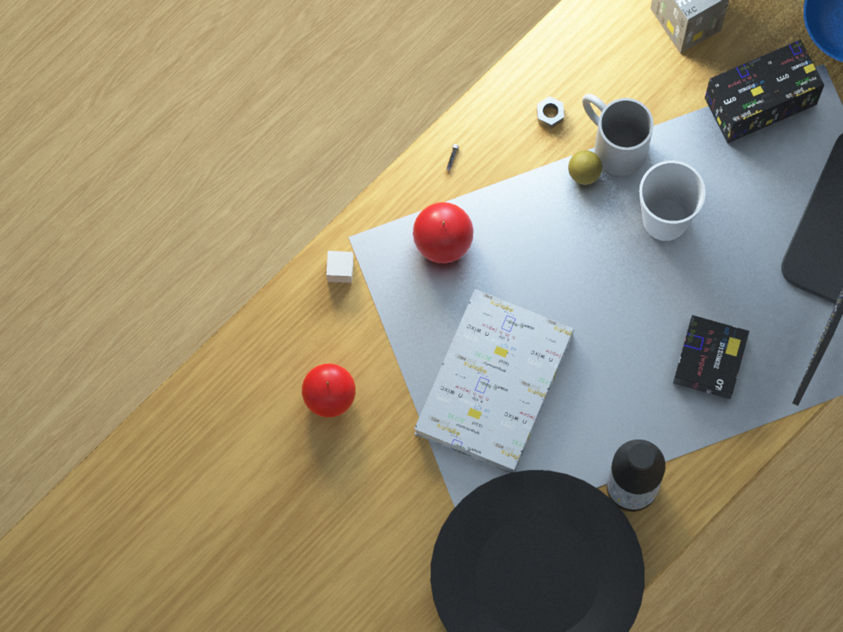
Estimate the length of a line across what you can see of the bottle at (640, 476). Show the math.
True size ≈ 6.1 cm
Edges: (611, 467), (660, 483)
Size in pixels = √((660 − 611)² + (483 − 467)²) = 52 px
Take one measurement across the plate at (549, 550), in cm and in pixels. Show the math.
True size ≈ 25.0 cm
Edges: (433, 550), (641, 550)
Size in pixels = 641 − 433 = 208 px
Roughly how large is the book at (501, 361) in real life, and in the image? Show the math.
True size ≈ 19.6 cm
Edges: (463, 453), (524, 309)
Size in pixels = √((524 − 463)² + (453 − 309)²) = 156 px
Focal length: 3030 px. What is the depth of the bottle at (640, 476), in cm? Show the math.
Depth = focal length × true size / size in pixels = 3030 × 6.1 / 52 = 355.4 cm
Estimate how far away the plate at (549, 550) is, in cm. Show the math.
Depth = focal length × true size / size in pixels = 3030 × 25.0 / 208 = 364.2 cm
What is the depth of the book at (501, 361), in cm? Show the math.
Depth = focal length × true size / size in pixels = 3030 × 19.6 / 156 = 380.7 cm
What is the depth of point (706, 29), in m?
3.78
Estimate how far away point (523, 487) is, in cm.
365.3
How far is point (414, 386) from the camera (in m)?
3.70
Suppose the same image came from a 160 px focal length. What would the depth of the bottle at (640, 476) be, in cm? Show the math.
Depth = focal length × true size / size in pixels = 160 × 6.1 / 52 = 18.8 cm
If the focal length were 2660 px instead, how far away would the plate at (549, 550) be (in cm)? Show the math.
Depth = focal length × true size / size in pixels = 2660 × 25.0 / 208 = 319.7 cm
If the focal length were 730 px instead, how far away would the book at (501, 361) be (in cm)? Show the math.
Depth = focal length × true size / size in pixels = 730 × 19.6 / 156 = 91.7 cm
